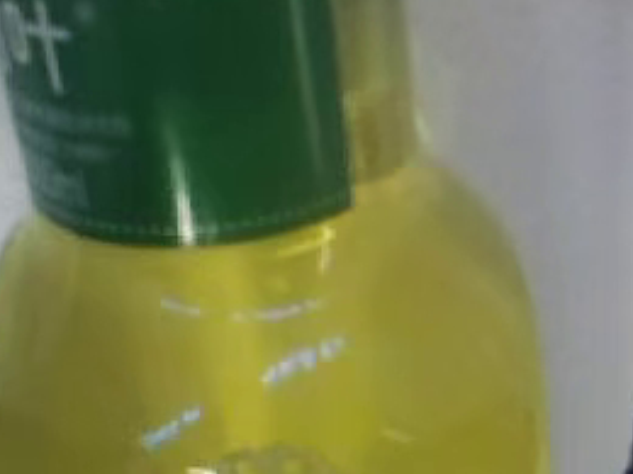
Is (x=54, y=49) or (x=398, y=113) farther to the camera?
(x=398, y=113)

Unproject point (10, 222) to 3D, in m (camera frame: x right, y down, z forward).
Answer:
(-0.041, -0.002, 0.158)

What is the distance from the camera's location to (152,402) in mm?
109

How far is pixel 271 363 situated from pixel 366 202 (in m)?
0.017

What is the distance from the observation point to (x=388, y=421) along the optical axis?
0.367 feet

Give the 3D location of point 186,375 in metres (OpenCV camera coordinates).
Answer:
(-0.012, 0.012, 0.108)

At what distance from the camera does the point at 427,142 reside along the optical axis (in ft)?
0.524

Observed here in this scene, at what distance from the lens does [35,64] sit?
0.101 m

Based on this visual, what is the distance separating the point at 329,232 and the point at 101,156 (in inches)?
0.84

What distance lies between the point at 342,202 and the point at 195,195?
0.52 inches

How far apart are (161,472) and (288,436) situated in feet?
0.039

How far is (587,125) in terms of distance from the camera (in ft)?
0.530

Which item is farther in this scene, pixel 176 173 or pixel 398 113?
pixel 398 113

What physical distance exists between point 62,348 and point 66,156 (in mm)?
19

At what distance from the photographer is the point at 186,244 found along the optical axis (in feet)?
0.344

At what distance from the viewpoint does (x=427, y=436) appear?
114mm

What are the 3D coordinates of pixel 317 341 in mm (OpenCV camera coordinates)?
(0, 9, 109)

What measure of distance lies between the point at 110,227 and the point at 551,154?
0.076m

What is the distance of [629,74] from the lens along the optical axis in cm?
15.8

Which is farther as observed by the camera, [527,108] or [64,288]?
[527,108]

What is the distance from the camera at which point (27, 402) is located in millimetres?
114
